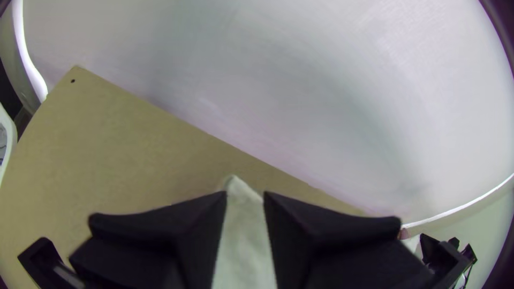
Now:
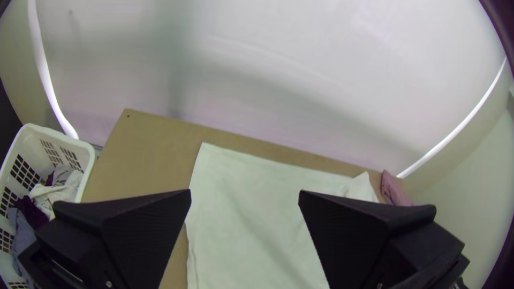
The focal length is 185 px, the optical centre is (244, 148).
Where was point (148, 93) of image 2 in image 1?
[118, 43]
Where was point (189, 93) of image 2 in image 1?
[191, 57]
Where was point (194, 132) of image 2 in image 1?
[180, 142]
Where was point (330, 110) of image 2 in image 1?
[399, 155]
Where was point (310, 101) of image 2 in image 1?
[387, 138]
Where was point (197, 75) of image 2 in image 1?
[218, 22]
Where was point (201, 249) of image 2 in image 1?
out of view
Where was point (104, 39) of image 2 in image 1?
out of view
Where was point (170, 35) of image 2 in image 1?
out of view
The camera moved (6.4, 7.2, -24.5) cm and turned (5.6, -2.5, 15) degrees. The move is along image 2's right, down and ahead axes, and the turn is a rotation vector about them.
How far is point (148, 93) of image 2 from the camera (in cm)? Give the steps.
In image 1: (118, 43)
Lens distortion: too large to triangulate
Depth by eye ≈ 45.9 cm
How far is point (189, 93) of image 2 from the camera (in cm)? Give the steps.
In image 1: (191, 57)
Lens distortion: too large to triangulate
Depth by eye ≈ 47.1 cm
